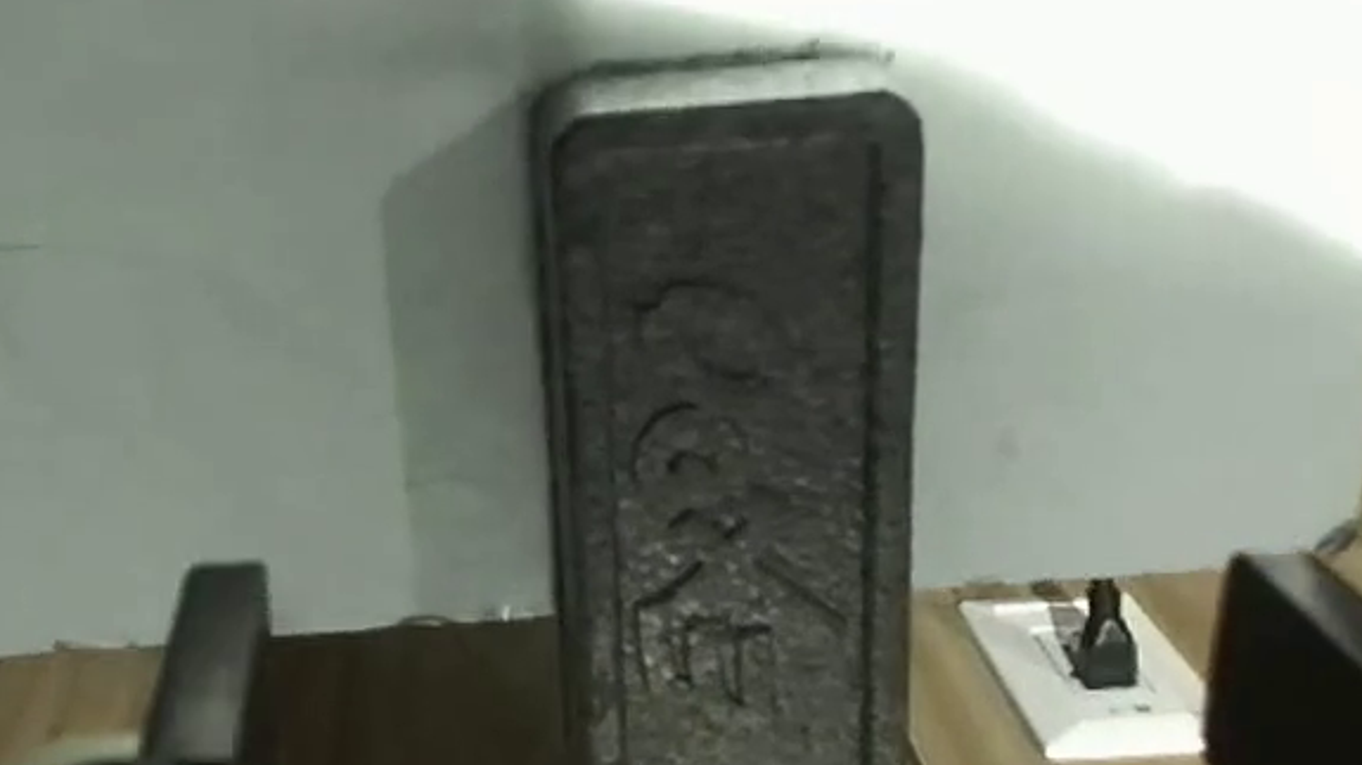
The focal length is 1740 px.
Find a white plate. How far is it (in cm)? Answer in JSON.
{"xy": [62, 252], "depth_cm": 26.7}
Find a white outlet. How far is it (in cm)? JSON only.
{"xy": [1104, 723], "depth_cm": 76.2}
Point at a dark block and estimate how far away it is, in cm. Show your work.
Position in the image: (737, 489)
Opposite edges: (550, 474), (910, 474)
Size in pixels = 910 - 550 = 360 px
True size ~ 5.1 cm
Distance from the camera = focal length * true size / size in pixels = 1740 * 5.1 / 360 = 24.6 cm
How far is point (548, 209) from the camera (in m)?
0.24
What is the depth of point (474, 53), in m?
0.25
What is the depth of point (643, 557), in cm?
25.1
